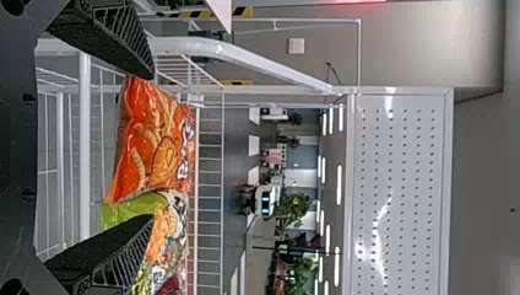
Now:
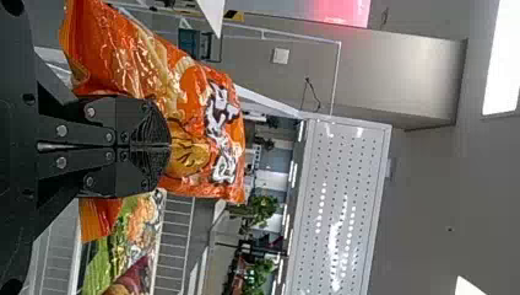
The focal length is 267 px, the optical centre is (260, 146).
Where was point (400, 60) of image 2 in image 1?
[428, 30]
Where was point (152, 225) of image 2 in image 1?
[176, 240]
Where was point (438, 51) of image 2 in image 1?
[472, 12]
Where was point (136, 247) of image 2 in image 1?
[159, 268]
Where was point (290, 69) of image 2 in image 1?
[308, 58]
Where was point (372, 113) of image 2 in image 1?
hidden
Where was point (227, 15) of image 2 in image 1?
[236, 12]
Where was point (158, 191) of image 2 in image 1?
[179, 198]
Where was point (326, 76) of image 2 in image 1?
[348, 60]
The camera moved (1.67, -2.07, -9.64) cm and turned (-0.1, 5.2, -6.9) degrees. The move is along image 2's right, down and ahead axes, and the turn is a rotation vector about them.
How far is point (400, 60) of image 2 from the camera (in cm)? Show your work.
Same point in image 1: (428, 30)
Lens distortion: small
Corrected for the turn = (428, 30) rotated by (0.1, -5.2, 6.9) degrees = (408, 54)
Disparity in x = 408 − 400 = 8 px, too small to triangulate
Depth ≈ 221.6 cm
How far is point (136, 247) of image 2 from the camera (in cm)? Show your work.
Same point in image 1: (159, 268)
Lens distortion: small
Corrected for the turn = (159, 268) rotated by (0.1, -5.2, 6.9) degrees = (116, 258)
Disparity in x = 116 − 136 = -20 px
Pixels from centre = 116 − 260 = -144 px
Depth = (focal length × move right − pixels from centre × move ahead) ÷ disparity = (267 × 1.67 − (-144) × (-9.64)) ÷ (-20) = (445.89 − 1388.16) ÷ (-20) = -942.27 ÷ (-20) = 47.1 cm
